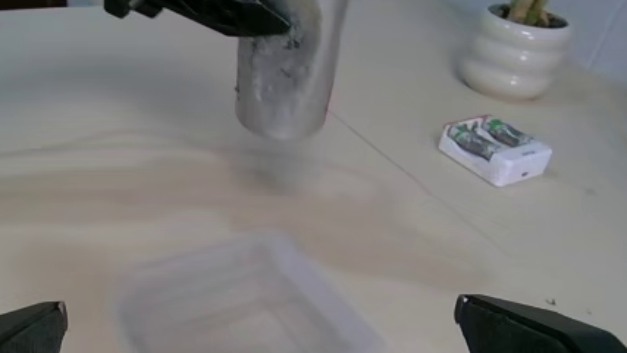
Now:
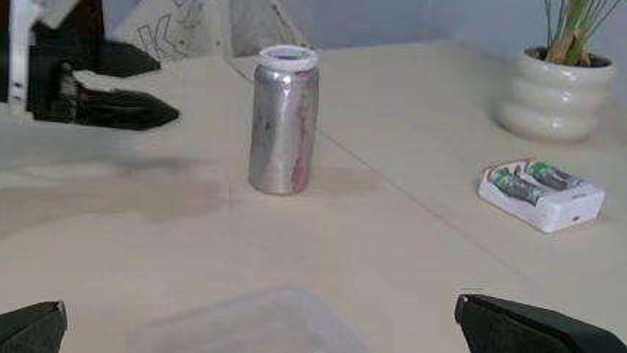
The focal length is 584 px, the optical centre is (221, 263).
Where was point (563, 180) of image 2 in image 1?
[515, 137]
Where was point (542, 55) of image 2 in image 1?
[505, 13]
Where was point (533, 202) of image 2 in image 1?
[488, 157]
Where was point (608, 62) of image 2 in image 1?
[565, 23]
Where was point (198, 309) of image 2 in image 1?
[179, 253]
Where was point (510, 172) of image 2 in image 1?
[468, 128]
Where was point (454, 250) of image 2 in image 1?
[414, 201]
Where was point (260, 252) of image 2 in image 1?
[235, 199]
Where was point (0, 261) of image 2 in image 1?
out of view
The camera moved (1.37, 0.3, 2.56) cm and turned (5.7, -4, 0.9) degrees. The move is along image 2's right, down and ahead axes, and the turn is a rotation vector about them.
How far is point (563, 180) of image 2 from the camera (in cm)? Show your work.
Same point in image 1: (515, 137)
Lens distortion: small
Corrected for the turn = (515, 137) rotated by (-5.7, 4, -0.9) degrees = (561, 188)
Parallax in y = 188 − 180 = 8 px, too small to triangulate
Depth ≈ 49.8 cm
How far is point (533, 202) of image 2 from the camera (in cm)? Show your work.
Same point in image 1: (488, 157)
Lens distortion: small
Corrected for the turn = (488, 157) rotated by (-5.7, 4, -0.9) degrees = (534, 209)
Parallax in y = 209 − 202 = 7 px, too small to triangulate
Depth ≈ 47.5 cm
